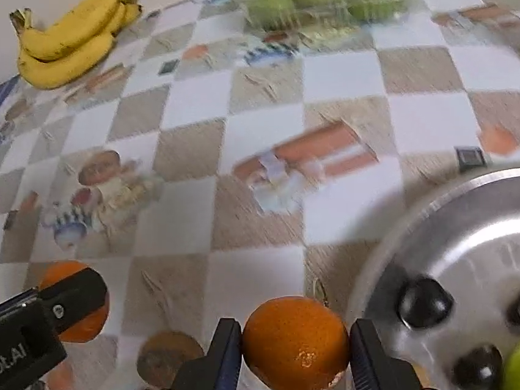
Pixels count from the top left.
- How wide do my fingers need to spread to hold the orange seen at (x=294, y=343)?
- 35 mm, roughly.
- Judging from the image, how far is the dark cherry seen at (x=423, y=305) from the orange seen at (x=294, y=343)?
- Best guess: 104 mm.
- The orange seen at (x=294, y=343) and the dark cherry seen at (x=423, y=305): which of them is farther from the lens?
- The dark cherry.
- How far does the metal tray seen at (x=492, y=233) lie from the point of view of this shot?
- Roughly 208 mm from the viewpoint.
